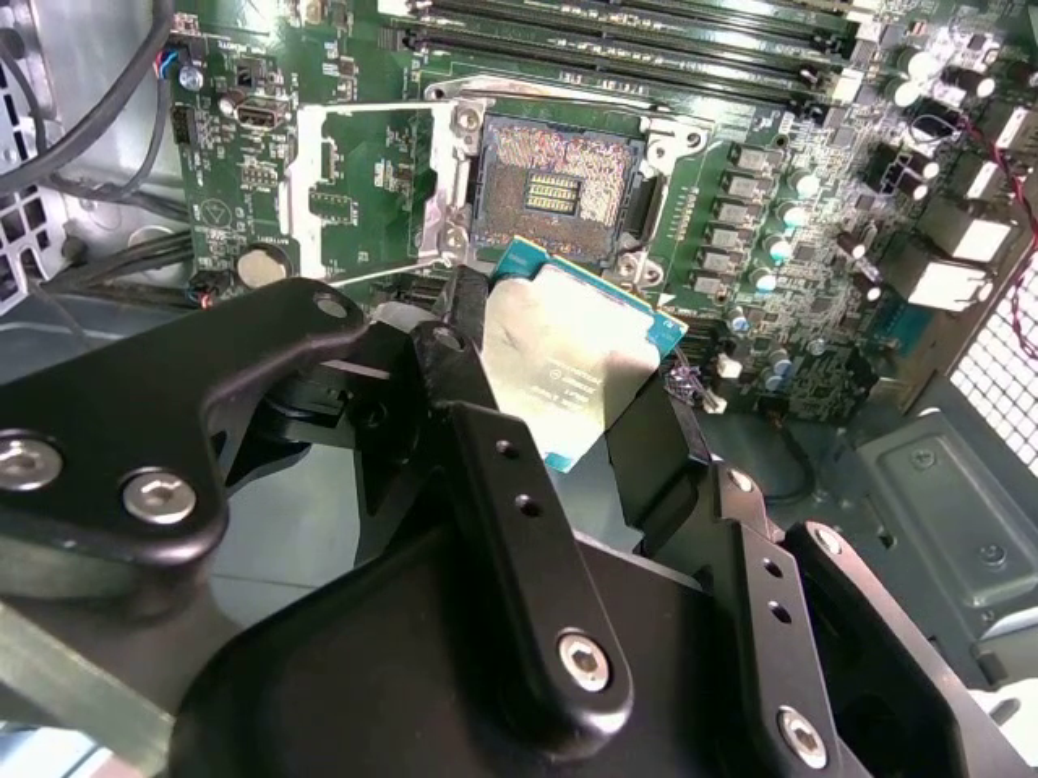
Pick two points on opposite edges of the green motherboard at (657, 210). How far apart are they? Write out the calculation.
Real span ≈ 30.8 cm
Edge pixels: (192, 210), (1012, 210)
Span in the image = 1012 - 192 = 820 px
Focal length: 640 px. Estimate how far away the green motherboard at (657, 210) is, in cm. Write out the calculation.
Distance from the camera = focal length * real span / span in the image = 640 * 30.8 / 820 = 24.0 cm
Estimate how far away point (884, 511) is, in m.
0.236
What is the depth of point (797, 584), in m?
0.093
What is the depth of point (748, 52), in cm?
21.6
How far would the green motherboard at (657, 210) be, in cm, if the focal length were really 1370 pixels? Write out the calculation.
Distance from the camera = focal length * real span / span in the image = 1370 * 30.8 / 820 = 51.5 cm
